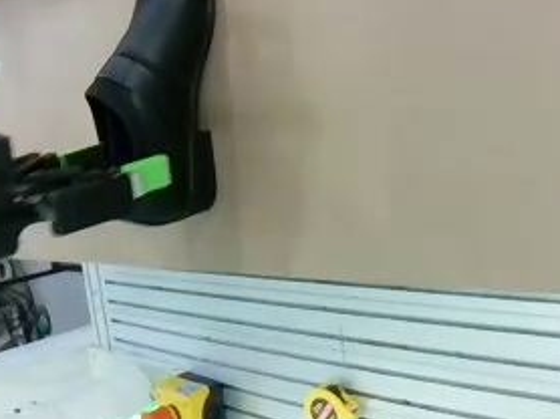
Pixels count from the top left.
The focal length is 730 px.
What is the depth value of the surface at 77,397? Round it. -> approx. 97 centimetres
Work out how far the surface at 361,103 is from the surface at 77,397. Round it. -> approx. 66 centimetres
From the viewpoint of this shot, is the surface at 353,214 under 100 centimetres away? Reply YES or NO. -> YES
